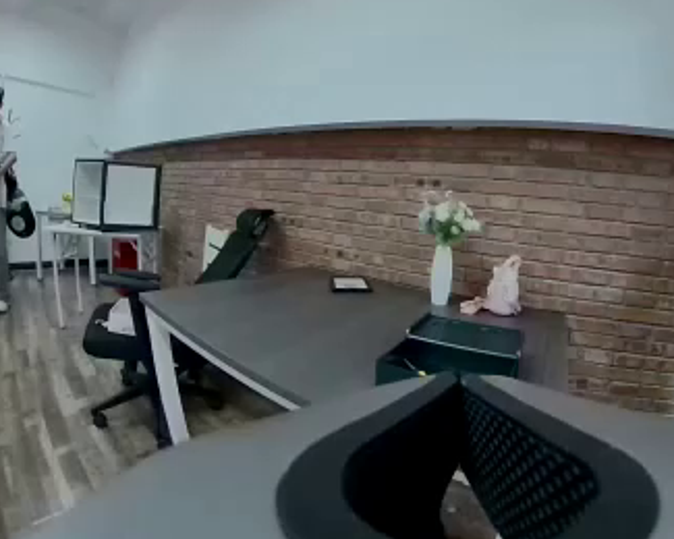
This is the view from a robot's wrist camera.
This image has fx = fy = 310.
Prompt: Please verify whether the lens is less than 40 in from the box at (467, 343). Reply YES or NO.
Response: YES

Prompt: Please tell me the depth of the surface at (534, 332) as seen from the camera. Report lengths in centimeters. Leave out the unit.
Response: 76.7

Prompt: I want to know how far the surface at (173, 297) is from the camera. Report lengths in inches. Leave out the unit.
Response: 40.6

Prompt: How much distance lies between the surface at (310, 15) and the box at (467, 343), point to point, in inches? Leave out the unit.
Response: 64.9

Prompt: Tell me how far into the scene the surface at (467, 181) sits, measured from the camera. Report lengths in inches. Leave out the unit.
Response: 42.2

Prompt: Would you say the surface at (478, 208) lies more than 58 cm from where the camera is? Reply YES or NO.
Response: YES

